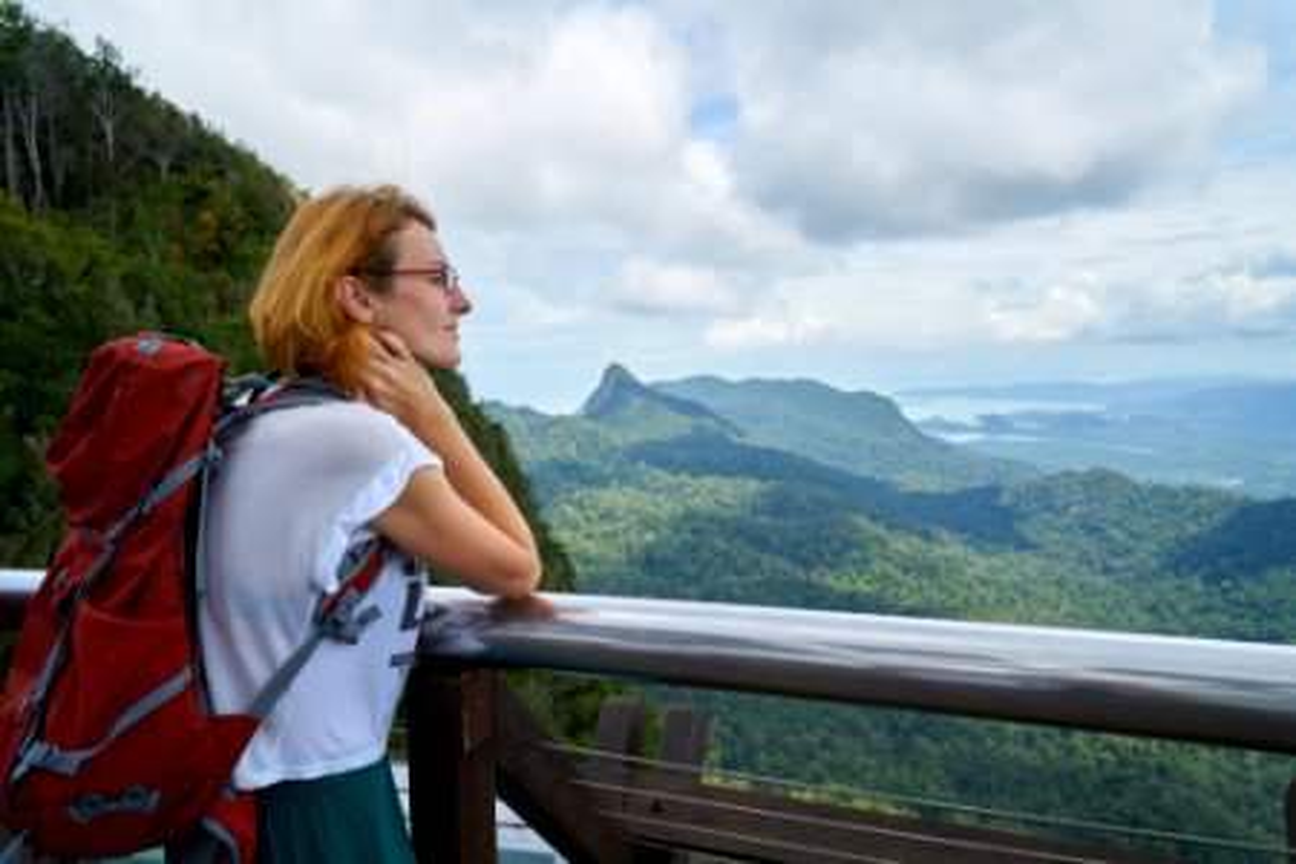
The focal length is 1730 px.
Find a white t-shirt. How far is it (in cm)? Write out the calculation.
Pixel: (286, 577)
Endpoints: (300, 779), (315, 407)
Size in the image = sqrt((315 - 300)**2 + (779 - 407)**2) = 372 px
Real size ~ 46.7 cm
Distance = focal length * real size / size in the image = 1730 * 46.7 / 372 = 217.2 cm
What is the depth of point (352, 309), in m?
2.43
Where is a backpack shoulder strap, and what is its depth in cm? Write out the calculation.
Pixel: (332, 617)
Endpoints: (257, 715), (387, 542)
Size in the image = sqrt((387 - 257)**2 + (715 - 542)**2) = 216 px
Real size ~ 27.3 cm
Distance = focal length * real size / size in the image = 1730 * 27.3 / 216 = 218.7 cm
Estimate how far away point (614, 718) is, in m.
2.52
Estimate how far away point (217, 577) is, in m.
2.17
